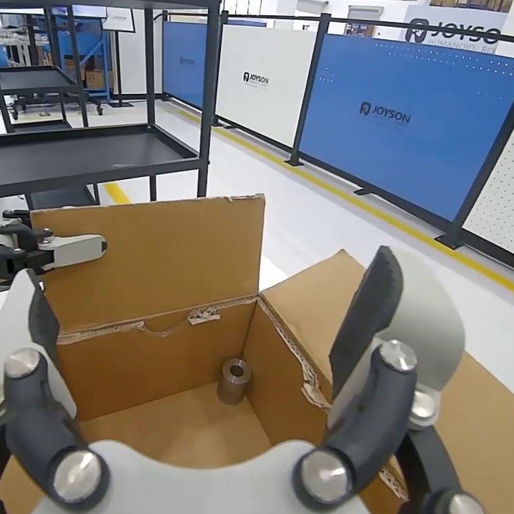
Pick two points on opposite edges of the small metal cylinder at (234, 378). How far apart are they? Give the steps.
Actual span ≈ 6.2 cm
Opposite edges: (226, 404), (241, 359)
Span in pixels = √((241 - 226)² + (404 - 359)²) = 47 px
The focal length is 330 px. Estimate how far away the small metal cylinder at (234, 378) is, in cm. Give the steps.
Depth = focal length · actual span / span in pixels = 330 · 6.2 / 47 = 43.5 cm
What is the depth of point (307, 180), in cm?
263.6
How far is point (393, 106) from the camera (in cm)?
218.1
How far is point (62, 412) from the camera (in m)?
0.08
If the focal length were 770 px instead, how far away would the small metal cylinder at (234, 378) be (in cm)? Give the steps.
Depth = focal length · actual span / span in pixels = 770 · 6.2 / 47 = 101.6 cm
